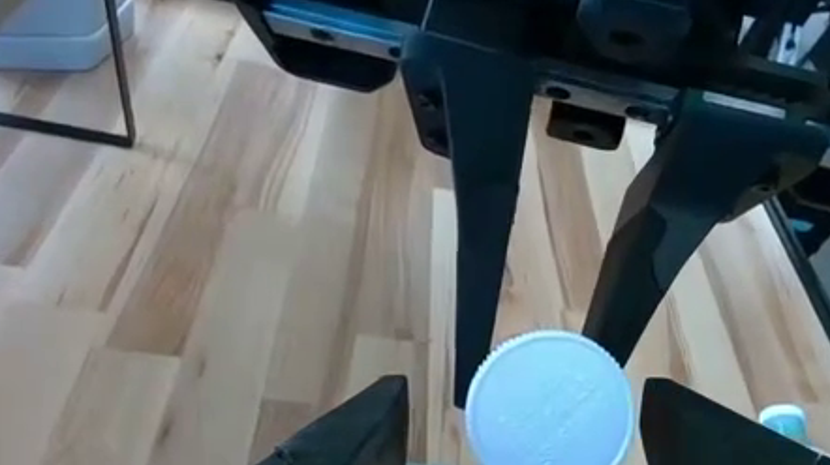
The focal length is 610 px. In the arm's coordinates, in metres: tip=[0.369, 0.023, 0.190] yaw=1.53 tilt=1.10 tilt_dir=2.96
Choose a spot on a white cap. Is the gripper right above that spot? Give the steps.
White cap: pixel (549, 415)
Spot straight below the gripper: (537, 407)
Offset right in the image ≈ -0.004 m
Offset up in the image ≈ -0.010 m
Image right, in the arm's axes = (cos(yaw), sin(yaw)) = (cos(1.53), sin(1.53)) = (0.041, 0.999)
Image up, in the arm's axes = (-sin(yaw), cos(yaw)) = (-0.999, 0.041)
Move = offset right × image right + offset up × image up = -0.004 × (0.041, 0.999) + (-0.010) × (-0.999, 0.041) = (0.010, -0.004) m
Goal = tip + move = (0.369, 0.023) + (0.010, -0.004) = (0.379, 0.019) m
Distance to move = √(0.010² + (-0.004)²) = 0.011 m
Lined up (within 0.02 m)? 0.011 < 0.02, so yes
